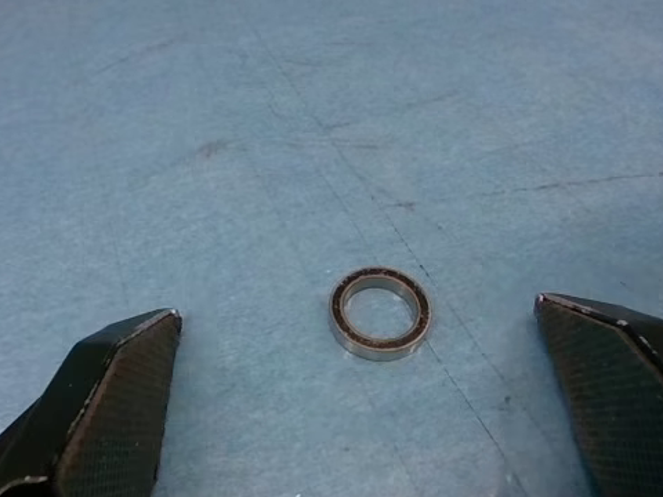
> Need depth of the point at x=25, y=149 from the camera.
about 5.9 inches
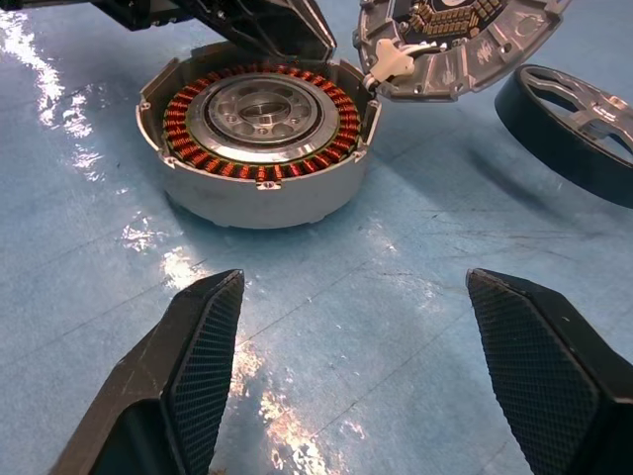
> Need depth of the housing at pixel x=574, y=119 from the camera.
about 6.0 inches
